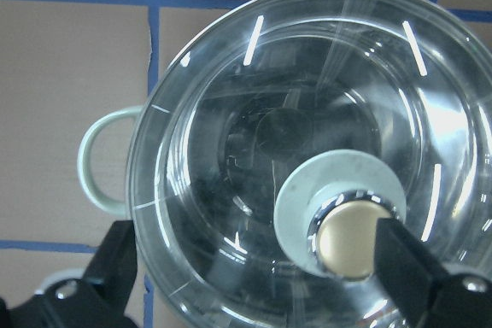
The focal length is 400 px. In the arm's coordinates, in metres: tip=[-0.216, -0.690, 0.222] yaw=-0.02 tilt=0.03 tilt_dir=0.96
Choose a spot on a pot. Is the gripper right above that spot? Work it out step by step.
Pot: pixel (324, 96)
Where the gripper would land: (240, 138)
Gap right in the picture ≈ 0.071 m
Gap up in the picture ≈ 0.035 m
Picture right, in the arm's axes = (cos(yaw), sin(yaw)) = (cos(-0.02), sin(-0.02)) = (1.000, -0.020)
Picture up, in the arm's axes = (-sin(yaw), cos(yaw)) = (0.020, 1.000)
Move = gap right * picture right + gap up * picture up = 0.071 * (1.000, -0.020) + 0.035 * (0.020, 1.000) = (0.072, 0.034) m
New position = tip + move = (-0.216, -0.690) + (0.072, 0.034) = (-0.144, -0.656) m
Distance to move = sqrt(0.072^2 + 0.034^2) = 0.080 m
Lined up (within 0.02 m)? 0.080 >= 0.02, so no
